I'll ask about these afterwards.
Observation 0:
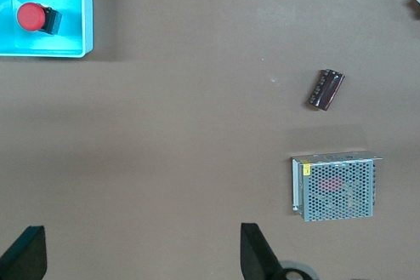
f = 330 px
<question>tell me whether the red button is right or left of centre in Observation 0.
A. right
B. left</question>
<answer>B.</answer>
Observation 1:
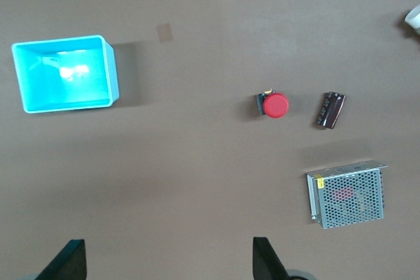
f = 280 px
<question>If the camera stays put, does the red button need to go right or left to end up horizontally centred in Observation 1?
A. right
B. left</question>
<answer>B.</answer>
